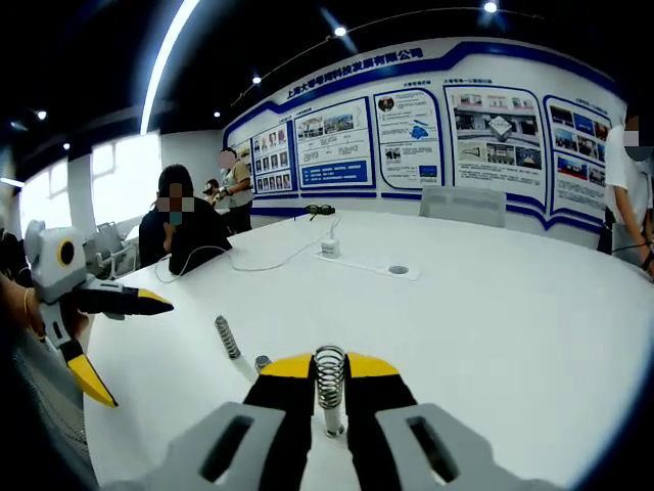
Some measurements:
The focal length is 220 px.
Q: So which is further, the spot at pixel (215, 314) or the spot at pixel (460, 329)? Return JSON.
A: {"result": "spot at pixel (215, 314)"}
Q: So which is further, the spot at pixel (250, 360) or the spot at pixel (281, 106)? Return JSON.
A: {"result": "spot at pixel (281, 106)"}
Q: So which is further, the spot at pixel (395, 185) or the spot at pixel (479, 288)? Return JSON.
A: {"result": "spot at pixel (395, 185)"}
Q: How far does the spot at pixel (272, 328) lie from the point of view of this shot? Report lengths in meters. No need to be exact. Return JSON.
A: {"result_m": 0.28}
